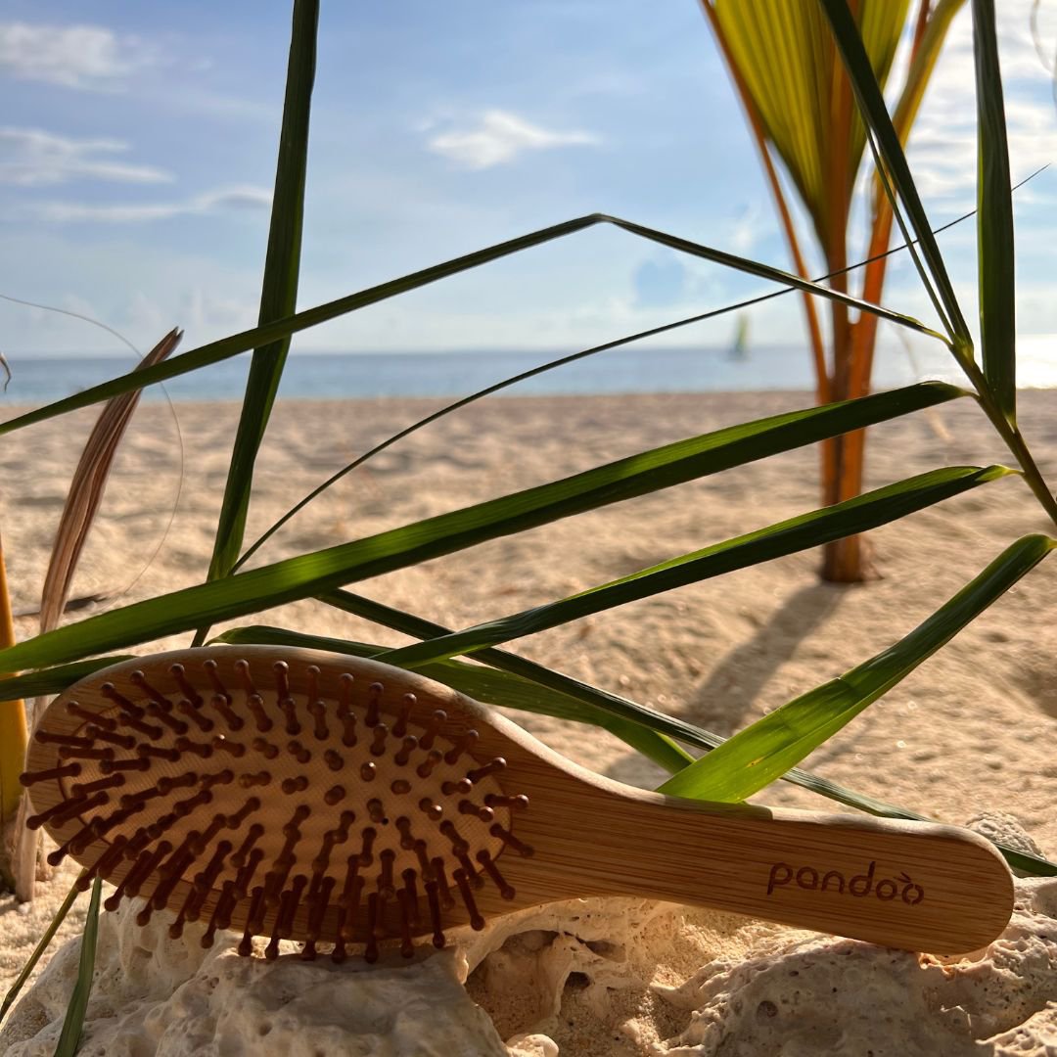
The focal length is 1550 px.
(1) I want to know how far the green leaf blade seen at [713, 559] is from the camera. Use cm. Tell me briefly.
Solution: It's roughly 27.3 centimeters from the lens.
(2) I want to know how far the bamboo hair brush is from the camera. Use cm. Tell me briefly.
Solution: It's roughly 26.4 centimeters from the lens.
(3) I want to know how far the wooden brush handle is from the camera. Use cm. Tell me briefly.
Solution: It's roughly 28.6 centimeters from the lens.
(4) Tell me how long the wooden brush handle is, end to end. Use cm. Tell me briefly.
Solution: Maybe 7.8 centimeters.
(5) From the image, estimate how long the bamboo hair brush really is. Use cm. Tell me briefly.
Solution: 17.1 centimeters, roughly.
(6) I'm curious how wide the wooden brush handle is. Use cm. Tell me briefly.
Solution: Best guess: 2.1 centimeters.
